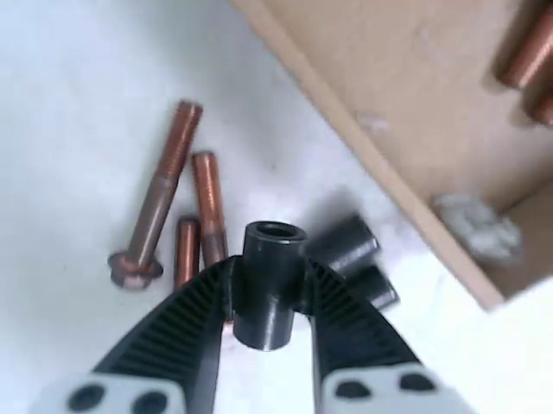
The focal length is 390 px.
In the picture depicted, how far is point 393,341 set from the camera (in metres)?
0.089

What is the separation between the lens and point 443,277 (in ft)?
0.513

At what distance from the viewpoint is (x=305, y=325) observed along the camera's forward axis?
0.534 ft

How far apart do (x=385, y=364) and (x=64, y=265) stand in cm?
12.9

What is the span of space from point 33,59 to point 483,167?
0.526 ft

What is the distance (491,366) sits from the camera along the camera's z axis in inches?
6.56

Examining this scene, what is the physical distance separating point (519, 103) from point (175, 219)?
13.1 centimetres

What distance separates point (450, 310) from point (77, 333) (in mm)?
155

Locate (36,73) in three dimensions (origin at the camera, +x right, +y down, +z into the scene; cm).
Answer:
(-8.3, -4.4, 13.0)

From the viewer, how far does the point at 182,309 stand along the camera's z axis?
99 mm

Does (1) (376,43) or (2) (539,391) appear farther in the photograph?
(2) (539,391)

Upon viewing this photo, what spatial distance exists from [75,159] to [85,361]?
8.9cm

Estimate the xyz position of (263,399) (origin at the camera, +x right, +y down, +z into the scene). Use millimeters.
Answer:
(-9, 85, 173)

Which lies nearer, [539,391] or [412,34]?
[412,34]

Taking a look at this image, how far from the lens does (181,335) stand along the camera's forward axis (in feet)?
0.300

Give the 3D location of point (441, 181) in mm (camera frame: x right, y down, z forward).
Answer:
(59, -10, 146)

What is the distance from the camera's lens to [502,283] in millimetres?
131

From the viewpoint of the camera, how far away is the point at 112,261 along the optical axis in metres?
0.149

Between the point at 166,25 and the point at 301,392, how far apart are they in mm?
155

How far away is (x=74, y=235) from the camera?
149mm
